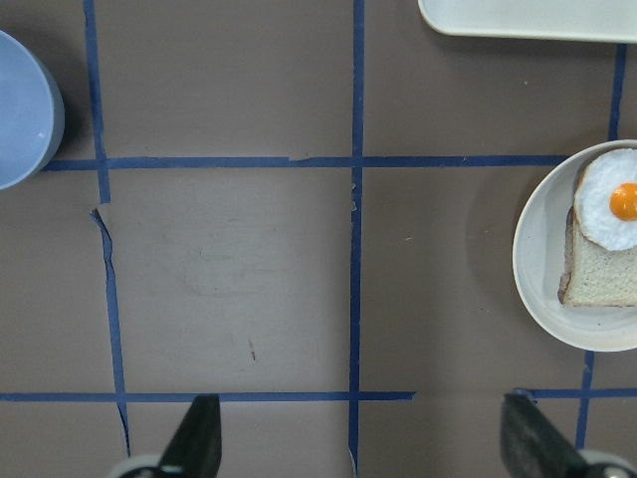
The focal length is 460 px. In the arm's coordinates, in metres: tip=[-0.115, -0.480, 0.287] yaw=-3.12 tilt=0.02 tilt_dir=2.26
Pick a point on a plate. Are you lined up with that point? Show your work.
Plate: at (600, 329)
Going straight down, the gripper lands at: (332, 260)
Error right in the image ≈ 0.264 m
Error up in the image ≈ -0.075 m
Image right, in the arm's axes = (cos(yaw), sin(yaw)) = (cos(-3.12), sin(-3.12)) = (-1.000, -0.022)
Image up, in the arm's axes = (-sin(yaw), cos(yaw)) = (0.022, -1.000)
Move = error right * image right + error up * image up = 0.264 * (-1.000, -0.022) + (-0.075) * (0.022, -1.000) = (-0.266, 0.069) m
Goal = tip + move = (-0.115, -0.480) + (-0.266, 0.069) = (-0.381, -0.411) m
Length of the move = sqrt((-0.266)^2 + 0.069^2) = 0.275 m
Lined up (within 0.02 m)? 0.275 >= 0.02, so no
